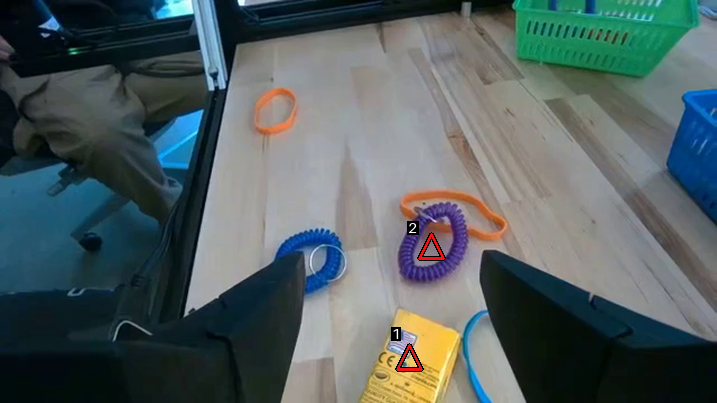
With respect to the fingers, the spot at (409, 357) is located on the right.
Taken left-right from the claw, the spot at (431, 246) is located 0.034 m to the right.
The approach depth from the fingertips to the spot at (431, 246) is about 0.128 m.
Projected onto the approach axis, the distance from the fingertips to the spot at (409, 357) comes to 0.055 m.
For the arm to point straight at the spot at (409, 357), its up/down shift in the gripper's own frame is 0.089 m down.
